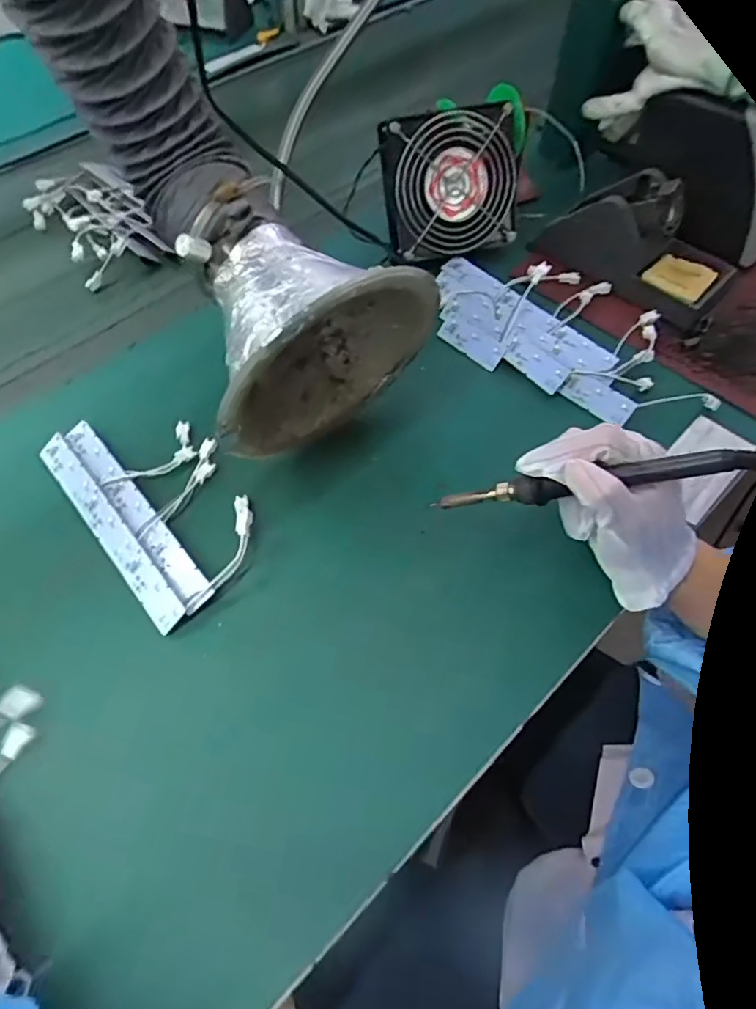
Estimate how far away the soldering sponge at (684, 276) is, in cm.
55.3
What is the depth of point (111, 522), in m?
0.428
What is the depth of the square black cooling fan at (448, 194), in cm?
55.7
